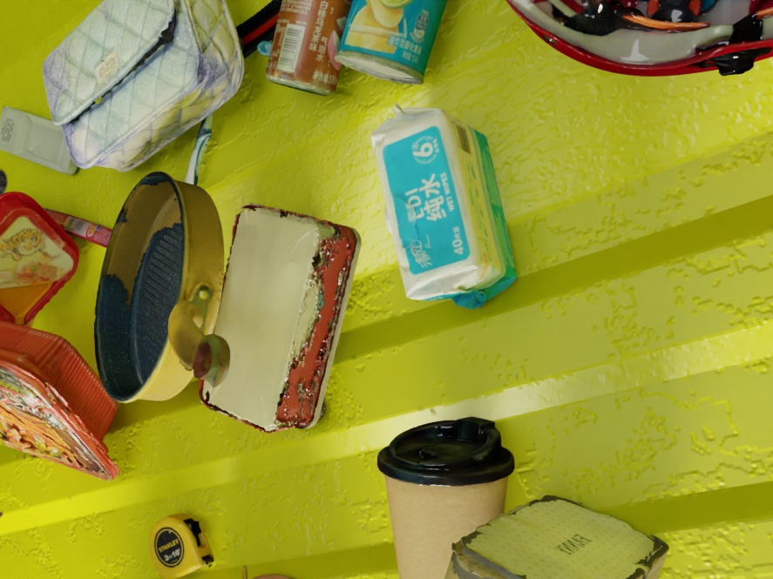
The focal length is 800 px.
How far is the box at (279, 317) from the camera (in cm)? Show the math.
Opposite edges: (302, 214), (254, 428)
Real size ~ 17.1 cm
Size in the image = sqrt((302 - 254)**2 + (428 - 214)**2) = 219 px
Distance from the camera = focal length * real size / size in the image = 800 * 17.1 / 219 = 62.5 cm
